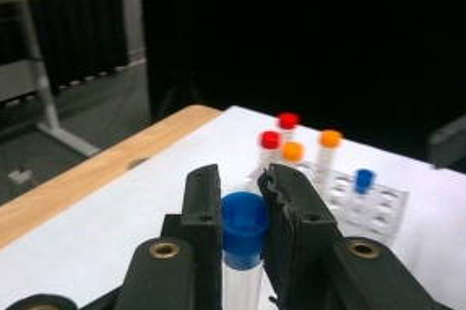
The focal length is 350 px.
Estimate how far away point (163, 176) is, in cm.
51.1
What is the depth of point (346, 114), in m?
1.030
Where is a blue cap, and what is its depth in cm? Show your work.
Location: (242, 218)
Opposite edges: (244, 192), (244, 270)
Apparent span = 270 - 192 = 78 px
Real span ≈ 2.1 cm
Distance = focal length * real span / apparent span = 350 * 2.1 / 78 = 9.4 cm
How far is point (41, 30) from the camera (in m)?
2.045
